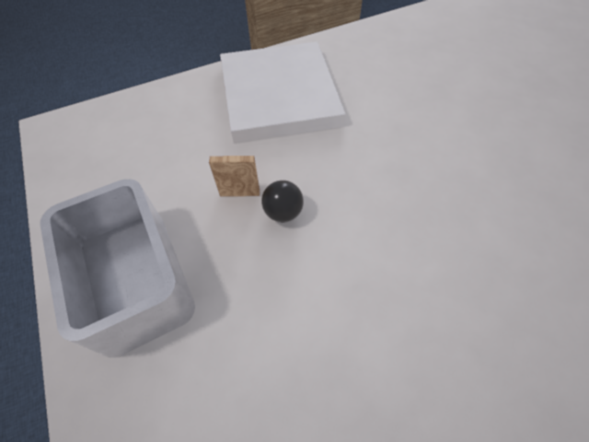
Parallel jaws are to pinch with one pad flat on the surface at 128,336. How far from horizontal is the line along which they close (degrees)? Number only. 0
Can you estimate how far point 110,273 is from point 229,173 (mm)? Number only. 146
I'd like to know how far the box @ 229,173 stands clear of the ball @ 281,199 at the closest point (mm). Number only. 13
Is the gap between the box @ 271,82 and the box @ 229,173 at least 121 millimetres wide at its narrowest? no
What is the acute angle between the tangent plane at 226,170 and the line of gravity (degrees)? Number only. 0
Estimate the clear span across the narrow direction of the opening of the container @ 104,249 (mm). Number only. 71
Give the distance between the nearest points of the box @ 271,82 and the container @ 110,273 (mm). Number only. 124
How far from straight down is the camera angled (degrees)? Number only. 32
